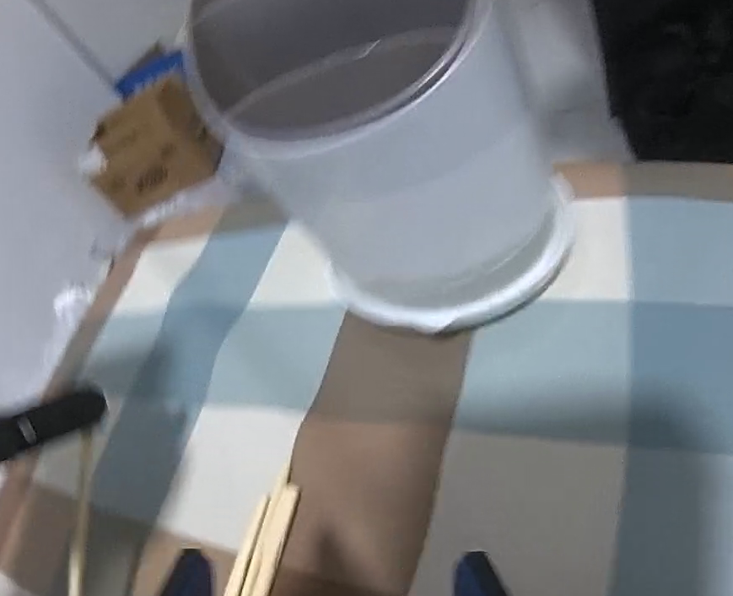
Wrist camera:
I want to know how far the holder at [380, 118] is from pixel [662, 257].
A: 133 mm
B: 55 mm
C: 85 mm
A: 133 mm

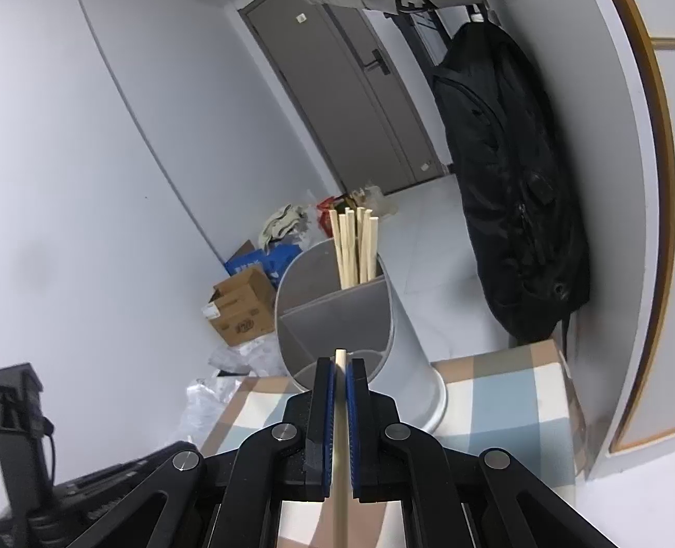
I want to know how far the stored chopsticks at [356, 249] is from pixel [231, 190].
A: 1525 mm
B: 806 mm
A: 1525 mm

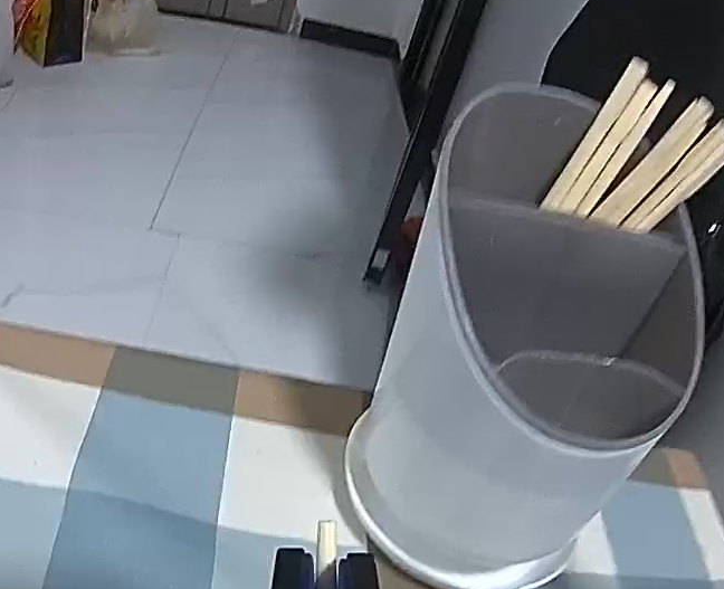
I want to know how far the translucent white utensil holder at [529, 360] is from the black backpack at [713, 92].
A: 147 mm
B: 79 mm
C: 274 mm
D: 509 mm
C: 274 mm

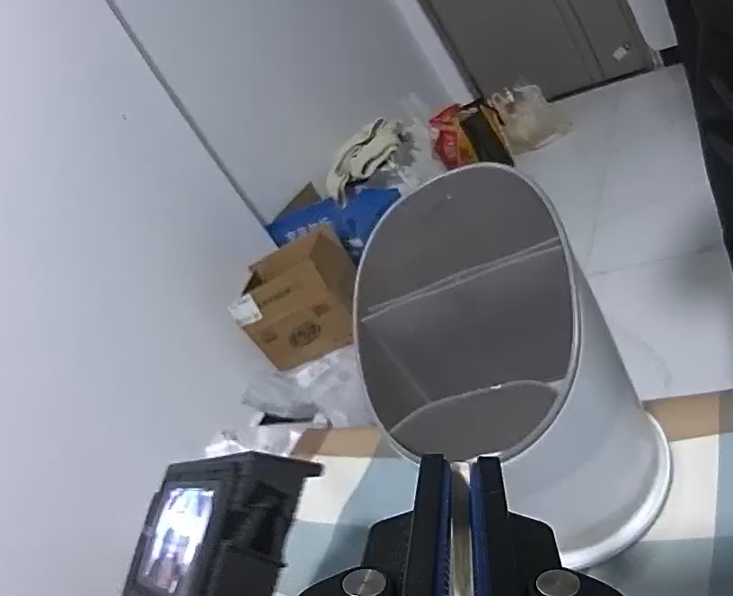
I want to know how far pixel [112, 277] is from the holder at [591, 424].
A: 2357 mm
B: 1118 mm
B: 1118 mm

